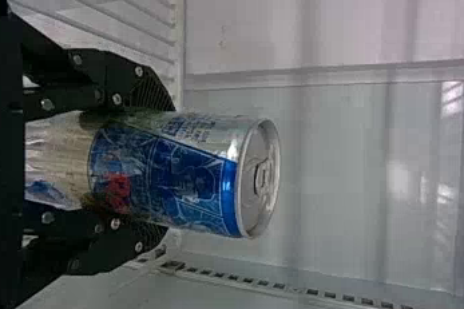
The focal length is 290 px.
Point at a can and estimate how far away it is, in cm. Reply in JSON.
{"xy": [181, 169], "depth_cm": 11.8}
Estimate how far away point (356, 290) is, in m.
0.240
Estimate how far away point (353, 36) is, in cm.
23.6
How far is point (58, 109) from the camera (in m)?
0.104
